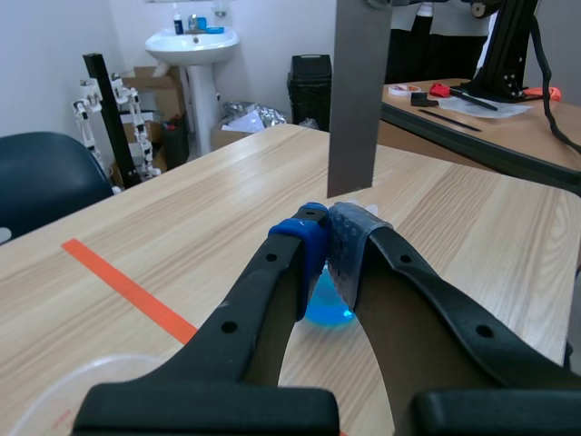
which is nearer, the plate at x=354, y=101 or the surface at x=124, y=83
plate at x=354, y=101
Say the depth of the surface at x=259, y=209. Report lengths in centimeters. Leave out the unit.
53.1
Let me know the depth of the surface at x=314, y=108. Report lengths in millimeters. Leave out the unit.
2488
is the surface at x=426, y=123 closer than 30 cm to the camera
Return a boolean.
False
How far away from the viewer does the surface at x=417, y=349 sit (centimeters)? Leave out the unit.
8.0
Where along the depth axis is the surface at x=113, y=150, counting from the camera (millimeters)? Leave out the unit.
1898
